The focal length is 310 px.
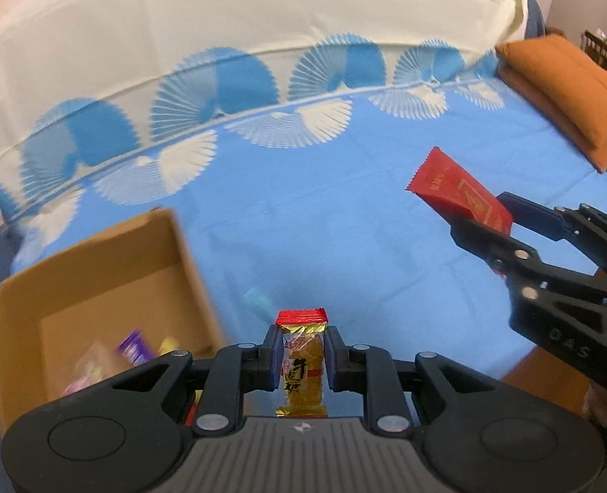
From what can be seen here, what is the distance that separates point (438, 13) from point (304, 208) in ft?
2.313

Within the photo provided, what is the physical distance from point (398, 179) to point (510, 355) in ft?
1.159

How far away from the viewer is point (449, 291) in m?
0.408

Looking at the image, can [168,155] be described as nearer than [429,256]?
No

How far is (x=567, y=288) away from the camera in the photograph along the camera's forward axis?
96 mm

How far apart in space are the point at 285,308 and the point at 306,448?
34.4cm

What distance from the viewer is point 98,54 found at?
1.219ft

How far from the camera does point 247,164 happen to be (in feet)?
1.775

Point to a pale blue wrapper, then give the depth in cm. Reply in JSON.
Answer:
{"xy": [257, 302], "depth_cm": 39.8}

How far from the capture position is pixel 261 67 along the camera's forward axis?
0.554m

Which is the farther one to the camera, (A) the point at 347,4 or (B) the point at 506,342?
(A) the point at 347,4

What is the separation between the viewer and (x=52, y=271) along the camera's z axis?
29.0cm

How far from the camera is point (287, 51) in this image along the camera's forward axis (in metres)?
0.553

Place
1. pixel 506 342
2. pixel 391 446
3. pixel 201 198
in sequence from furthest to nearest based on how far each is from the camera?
pixel 201 198
pixel 506 342
pixel 391 446

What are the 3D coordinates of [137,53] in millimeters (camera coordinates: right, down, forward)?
(-297, -349, 413)

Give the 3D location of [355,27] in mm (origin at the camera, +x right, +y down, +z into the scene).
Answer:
(119, -506, 569)

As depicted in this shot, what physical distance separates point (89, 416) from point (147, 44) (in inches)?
23.20

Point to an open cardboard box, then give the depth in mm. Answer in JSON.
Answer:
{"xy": [106, 271], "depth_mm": 340}

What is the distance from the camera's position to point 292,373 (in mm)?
141
